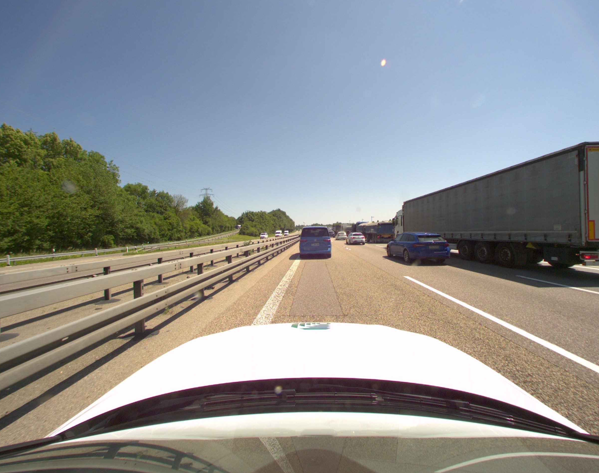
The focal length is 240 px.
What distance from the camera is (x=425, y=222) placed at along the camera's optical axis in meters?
16.1

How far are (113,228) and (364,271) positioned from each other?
49.5 m

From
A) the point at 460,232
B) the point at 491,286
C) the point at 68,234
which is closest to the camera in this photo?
the point at 491,286

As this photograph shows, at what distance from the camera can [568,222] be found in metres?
6.95

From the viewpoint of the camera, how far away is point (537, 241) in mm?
8030

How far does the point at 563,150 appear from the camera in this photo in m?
7.05

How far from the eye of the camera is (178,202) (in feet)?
243

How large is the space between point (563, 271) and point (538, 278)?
2442mm

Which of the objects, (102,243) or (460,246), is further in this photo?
(102,243)

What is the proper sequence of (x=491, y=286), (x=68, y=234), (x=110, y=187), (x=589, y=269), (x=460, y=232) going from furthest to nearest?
1. (x=110, y=187)
2. (x=68, y=234)
3. (x=460, y=232)
4. (x=589, y=269)
5. (x=491, y=286)

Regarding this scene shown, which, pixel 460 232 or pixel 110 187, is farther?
pixel 110 187

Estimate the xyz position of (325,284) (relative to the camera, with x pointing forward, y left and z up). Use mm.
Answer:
(6847, -753, -1352)

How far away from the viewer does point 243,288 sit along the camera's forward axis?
22.3ft

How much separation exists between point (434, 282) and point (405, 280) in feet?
2.49

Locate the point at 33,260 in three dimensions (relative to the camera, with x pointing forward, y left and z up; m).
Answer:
(27.14, 28.65, -2.51)

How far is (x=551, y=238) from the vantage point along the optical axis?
7.52m

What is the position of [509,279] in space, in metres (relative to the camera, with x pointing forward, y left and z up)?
(7.10, -6.35, -1.27)

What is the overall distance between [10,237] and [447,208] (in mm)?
43413

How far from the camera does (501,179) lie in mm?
9522

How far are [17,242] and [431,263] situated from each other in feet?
135

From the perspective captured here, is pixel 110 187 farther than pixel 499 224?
Yes

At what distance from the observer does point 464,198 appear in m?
11.9

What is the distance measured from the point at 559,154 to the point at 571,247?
285 cm
